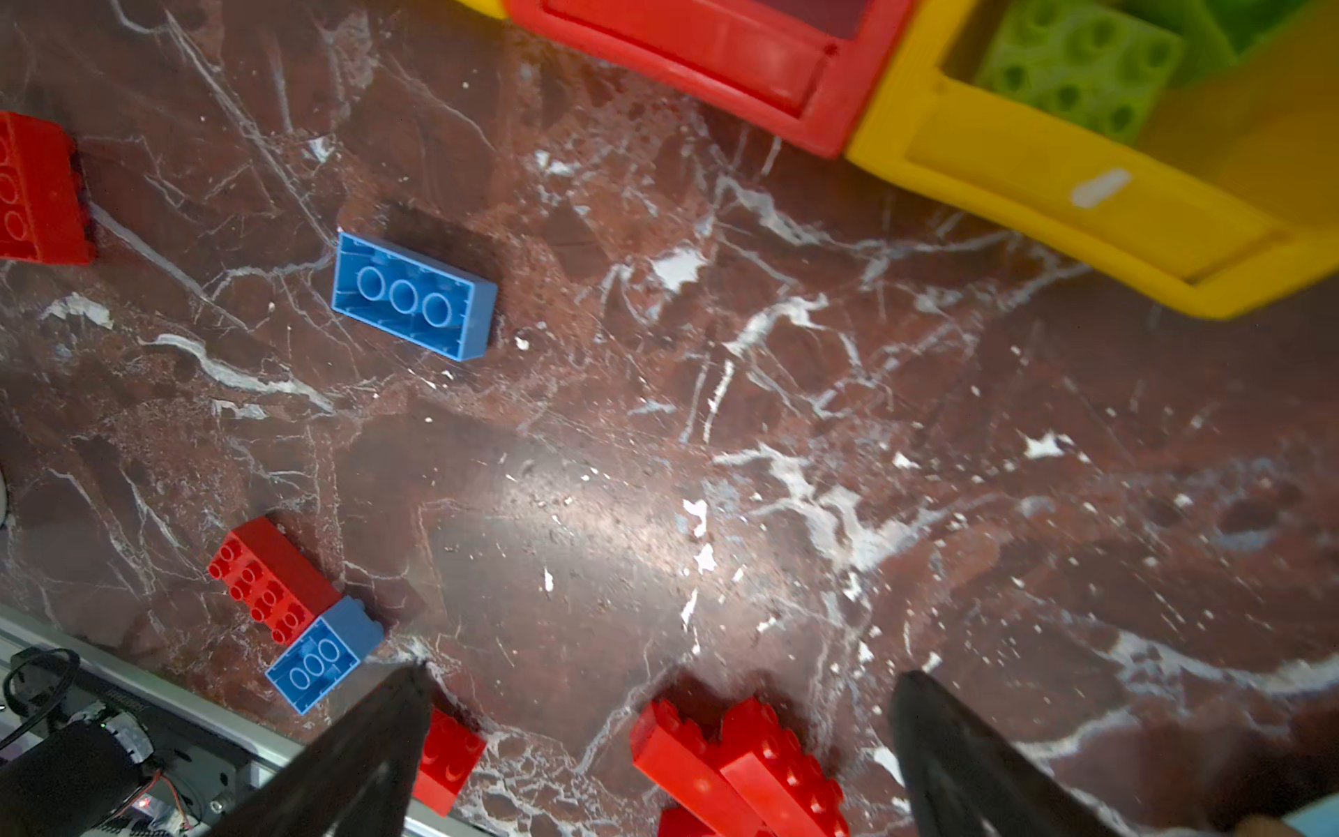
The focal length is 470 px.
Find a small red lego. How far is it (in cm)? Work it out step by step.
Pixel: (778, 780)
Endpoints: (751, 806), (810, 755)
Size in pixels = sqrt((810 - 751)^2 + (806 - 755)^2) = 78 px
Physical size: about 3.6 cm
Distance from the camera = focal length * physical size / size in pixels = 470 * 3.6 / 78 = 21.7 cm
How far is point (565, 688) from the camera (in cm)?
25.8
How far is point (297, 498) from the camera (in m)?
0.267
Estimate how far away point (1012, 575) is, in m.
0.196
